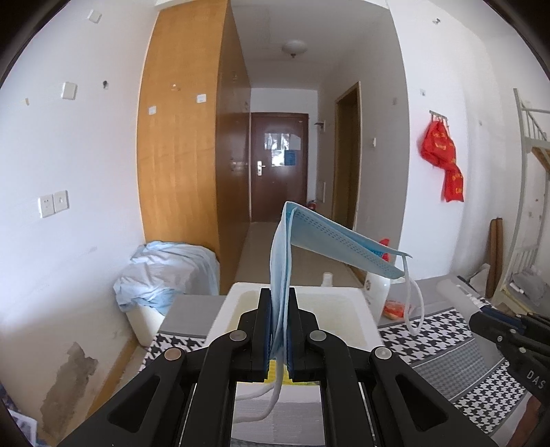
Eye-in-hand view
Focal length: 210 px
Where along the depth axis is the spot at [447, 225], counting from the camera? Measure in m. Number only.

1.314

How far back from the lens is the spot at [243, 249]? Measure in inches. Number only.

107.3

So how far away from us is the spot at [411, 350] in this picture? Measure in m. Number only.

0.321

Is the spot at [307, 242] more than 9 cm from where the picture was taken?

yep

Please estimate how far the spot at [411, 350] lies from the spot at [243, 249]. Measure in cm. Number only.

250.8

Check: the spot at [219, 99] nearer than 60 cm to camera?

nope

